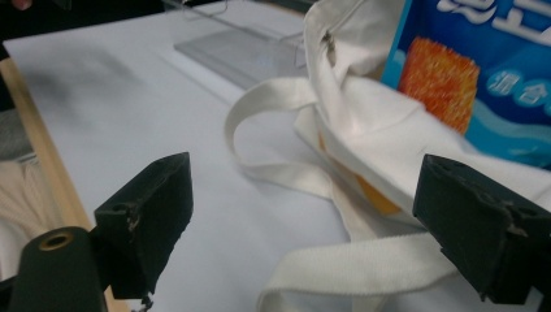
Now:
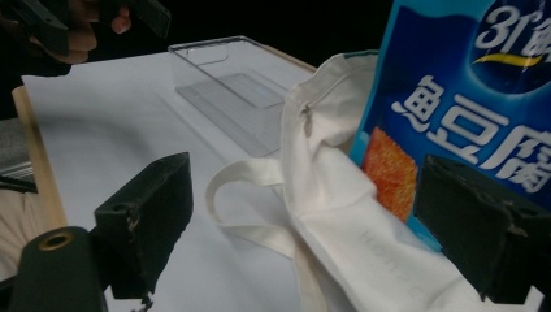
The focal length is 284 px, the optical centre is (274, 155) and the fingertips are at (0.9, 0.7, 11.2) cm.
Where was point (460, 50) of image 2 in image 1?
out of view
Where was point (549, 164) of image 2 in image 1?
out of view
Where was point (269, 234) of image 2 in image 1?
[300, 174]
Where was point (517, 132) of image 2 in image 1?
out of view
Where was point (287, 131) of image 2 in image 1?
[311, 54]
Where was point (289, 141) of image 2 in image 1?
[314, 65]
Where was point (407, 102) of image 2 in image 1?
out of view
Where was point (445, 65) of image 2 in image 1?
out of view
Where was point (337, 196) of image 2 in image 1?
[377, 119]
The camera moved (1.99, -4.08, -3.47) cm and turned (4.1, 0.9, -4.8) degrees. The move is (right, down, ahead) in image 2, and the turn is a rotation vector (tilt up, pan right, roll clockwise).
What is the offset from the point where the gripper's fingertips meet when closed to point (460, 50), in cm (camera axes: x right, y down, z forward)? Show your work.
In image 1: out of view, so can't triangulate
Estimated depth ≈ 19.1 cm
Right of the camera ≈ 12.7 cm
Down from the camera ≈ -7.2 cm
From the fingertips = (right, down, depth) − fingertips = (12.7, -7.2, 19.1) − (0.9, 0.7, 11.2) = (11.8, -7.9, 7.9) cm
If I closed now, would that point be between the fingertips? no
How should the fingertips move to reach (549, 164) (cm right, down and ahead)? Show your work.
In image 1: out of view, so can't triangulate
Estimated depth ≈ 16.4 cm
Right of the camera = (x − centre x) × depth ÷ focal length = (549 − 274) × 16.4 ÷ 284 = 15.9 cm
Down from the camera = (y − centre y) × depth ÷ focal length = (164 − 155) × 16.4 ÷ 284 = 0.5 cm
From the fingertips = (right, down, depth) − fingertips = (15.9, 0.5, 16.4) − (0.9, 0.7, 11.2) = (15.0, -0.2, 5.2) cm
If I closed now, would that point be between the fingertips? no
